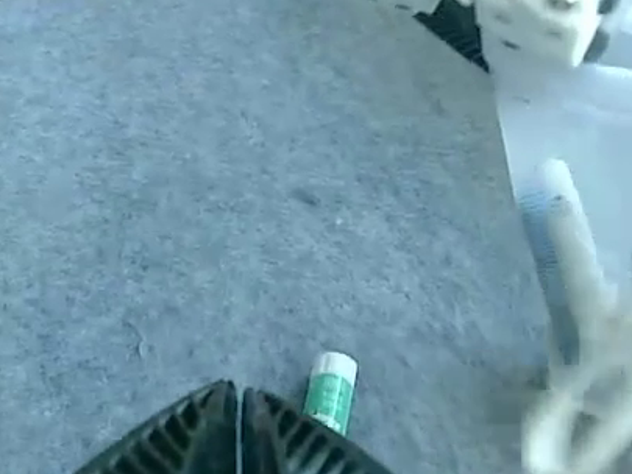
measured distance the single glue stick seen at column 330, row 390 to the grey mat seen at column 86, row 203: 17.3 cm
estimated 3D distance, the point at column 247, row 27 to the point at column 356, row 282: 24.8 cm
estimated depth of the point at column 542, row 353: 34.0 cm
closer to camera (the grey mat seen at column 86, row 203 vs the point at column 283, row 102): The grey mat seen at column 86, row 203
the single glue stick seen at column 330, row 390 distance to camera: 28.8 cm
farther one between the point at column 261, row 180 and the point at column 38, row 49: The point at column 38, row 49
